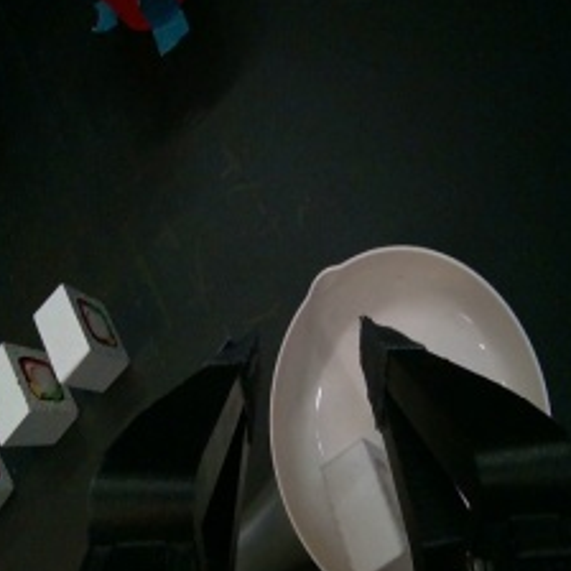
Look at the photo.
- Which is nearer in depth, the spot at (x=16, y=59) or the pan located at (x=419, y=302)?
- the pan located at (x=419, y=302)
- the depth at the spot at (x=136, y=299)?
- 0.244 m
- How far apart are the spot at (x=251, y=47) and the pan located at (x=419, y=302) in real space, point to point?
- 0.171 m
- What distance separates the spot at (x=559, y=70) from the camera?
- 0.216 m
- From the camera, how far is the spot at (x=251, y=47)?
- 0.268 m
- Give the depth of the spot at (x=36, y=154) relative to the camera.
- 0.291 m
